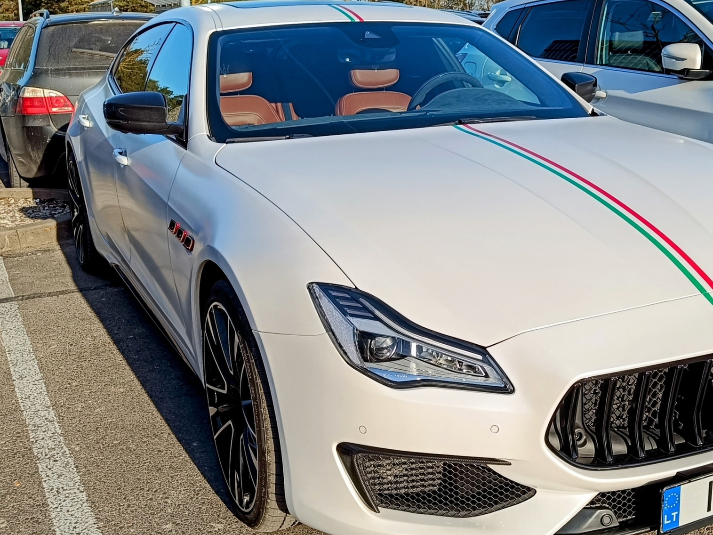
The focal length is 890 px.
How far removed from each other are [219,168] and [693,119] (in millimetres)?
3169

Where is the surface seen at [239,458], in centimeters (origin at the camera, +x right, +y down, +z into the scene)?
(-36, 59, 282)

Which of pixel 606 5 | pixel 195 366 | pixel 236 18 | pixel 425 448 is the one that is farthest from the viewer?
pixel 606 5

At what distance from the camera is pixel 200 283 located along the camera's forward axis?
295 centimetres

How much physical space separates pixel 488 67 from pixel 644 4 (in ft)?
7.44

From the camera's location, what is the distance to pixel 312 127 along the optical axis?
3.35m

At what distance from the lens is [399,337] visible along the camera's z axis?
7.03 ft

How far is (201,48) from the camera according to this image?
3681mm

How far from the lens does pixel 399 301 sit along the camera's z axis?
2.19 m

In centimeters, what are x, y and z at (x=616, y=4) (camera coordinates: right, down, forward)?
(176, -178, 581)

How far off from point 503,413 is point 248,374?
82 cm

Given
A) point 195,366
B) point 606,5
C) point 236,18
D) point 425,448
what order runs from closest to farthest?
point 425,448, point 195,366, point 236,18, point 606,5

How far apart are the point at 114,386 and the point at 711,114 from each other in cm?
350

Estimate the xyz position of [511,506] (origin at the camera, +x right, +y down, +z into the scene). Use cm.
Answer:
(38, 58, 214)

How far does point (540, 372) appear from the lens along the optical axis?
203 cm

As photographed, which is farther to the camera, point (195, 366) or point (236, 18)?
point (236, 18)

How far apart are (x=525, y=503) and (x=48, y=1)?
57.6 metres

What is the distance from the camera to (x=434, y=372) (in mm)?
2110

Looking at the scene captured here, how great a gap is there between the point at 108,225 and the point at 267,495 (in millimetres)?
2483

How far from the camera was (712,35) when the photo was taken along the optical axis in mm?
5032

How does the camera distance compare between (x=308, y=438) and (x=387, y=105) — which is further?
(x=387, y=105)

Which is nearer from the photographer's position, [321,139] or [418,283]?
[418,283]

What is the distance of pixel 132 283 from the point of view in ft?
14.0
